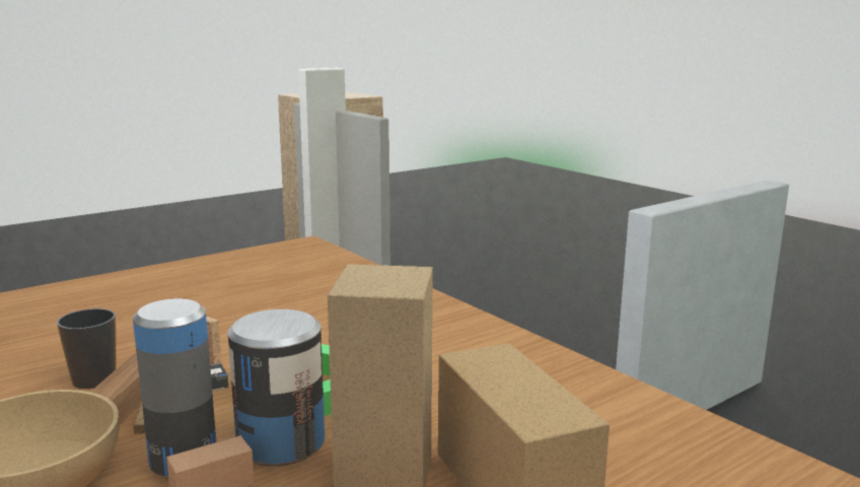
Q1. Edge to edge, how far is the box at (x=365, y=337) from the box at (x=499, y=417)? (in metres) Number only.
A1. 0.006

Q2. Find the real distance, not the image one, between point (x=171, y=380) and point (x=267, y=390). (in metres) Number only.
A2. 0.071

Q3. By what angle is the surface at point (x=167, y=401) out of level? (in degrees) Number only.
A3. 90

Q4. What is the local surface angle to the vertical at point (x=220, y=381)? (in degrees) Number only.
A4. 1

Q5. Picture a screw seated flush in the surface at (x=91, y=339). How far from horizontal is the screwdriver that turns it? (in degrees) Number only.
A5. 4

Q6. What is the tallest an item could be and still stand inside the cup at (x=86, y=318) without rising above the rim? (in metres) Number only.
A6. 0.059

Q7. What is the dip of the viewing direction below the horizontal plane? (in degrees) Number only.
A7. 16

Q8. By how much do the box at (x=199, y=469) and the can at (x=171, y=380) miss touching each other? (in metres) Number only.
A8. 0.008

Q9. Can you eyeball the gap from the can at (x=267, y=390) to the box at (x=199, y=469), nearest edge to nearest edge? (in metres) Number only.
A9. 0.008

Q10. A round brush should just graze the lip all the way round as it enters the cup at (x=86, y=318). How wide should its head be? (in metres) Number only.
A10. 0.049

